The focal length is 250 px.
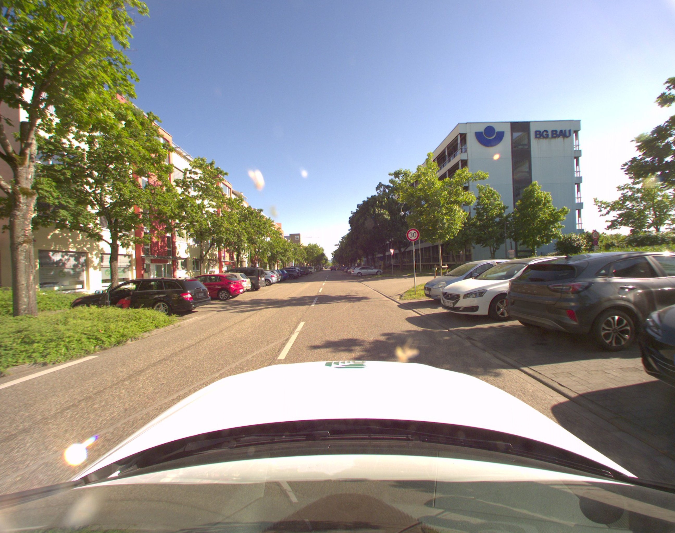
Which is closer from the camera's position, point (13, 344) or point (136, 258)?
point (13, 344)

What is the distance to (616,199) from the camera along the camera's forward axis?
18646mm

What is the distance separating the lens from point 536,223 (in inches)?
1108

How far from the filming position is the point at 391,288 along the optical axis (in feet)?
52.6

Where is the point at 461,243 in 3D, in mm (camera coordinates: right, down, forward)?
(12929, -2304, 27480)

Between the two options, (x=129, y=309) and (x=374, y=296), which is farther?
(x=374, y=296)

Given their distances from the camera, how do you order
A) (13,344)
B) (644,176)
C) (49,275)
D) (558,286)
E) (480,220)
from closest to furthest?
(558,286), (13,344), (644,176), (49,275), (480,220)

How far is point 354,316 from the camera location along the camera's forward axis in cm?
783

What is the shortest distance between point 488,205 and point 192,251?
3496cm

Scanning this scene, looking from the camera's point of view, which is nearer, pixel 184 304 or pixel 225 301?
pixel 184 304

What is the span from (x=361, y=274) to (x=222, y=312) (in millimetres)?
27816

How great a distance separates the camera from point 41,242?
1504 centimetres

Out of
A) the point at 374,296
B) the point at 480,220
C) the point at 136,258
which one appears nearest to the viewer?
the point at 374,296

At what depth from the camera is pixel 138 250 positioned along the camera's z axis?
868 inches

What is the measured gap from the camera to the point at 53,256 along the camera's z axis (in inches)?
621

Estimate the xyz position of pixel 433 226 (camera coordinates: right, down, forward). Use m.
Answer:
(4.85, -2.01, 13.46)

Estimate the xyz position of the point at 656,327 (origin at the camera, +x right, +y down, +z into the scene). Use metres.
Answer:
(3.26, 0.64, 2.62)

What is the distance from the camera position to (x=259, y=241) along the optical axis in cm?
3341

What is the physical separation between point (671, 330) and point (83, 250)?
85.7 feet

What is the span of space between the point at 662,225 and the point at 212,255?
147 feet

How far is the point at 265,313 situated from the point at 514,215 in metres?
29.7

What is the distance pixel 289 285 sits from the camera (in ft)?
80.4

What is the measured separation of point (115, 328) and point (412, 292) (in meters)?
10.8
